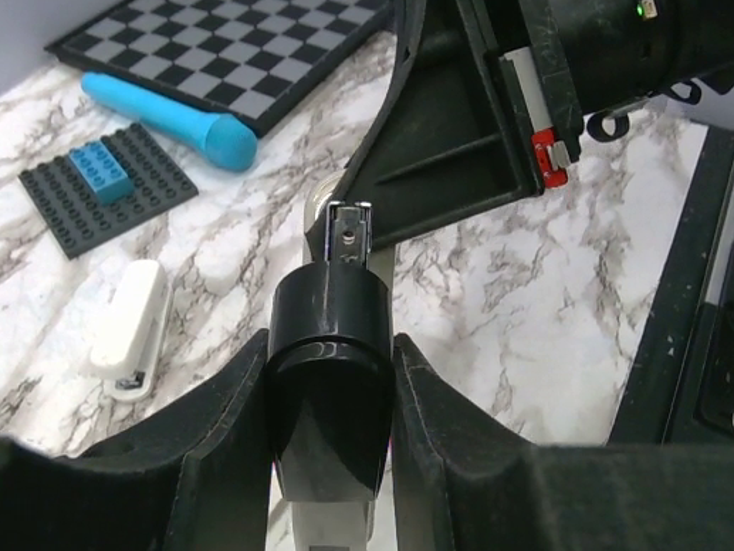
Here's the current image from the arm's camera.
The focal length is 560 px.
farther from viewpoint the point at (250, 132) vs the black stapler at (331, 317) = The point at (250, 132).
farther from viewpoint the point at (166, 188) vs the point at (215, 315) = The point at (166, 188).
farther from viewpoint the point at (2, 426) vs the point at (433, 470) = The point at (2, 426).
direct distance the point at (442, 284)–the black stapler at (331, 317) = 35cm.
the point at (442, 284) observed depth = 46cm.
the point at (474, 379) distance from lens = 41cm.
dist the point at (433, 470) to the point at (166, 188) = 50cm.
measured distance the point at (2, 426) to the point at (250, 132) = 31cm.
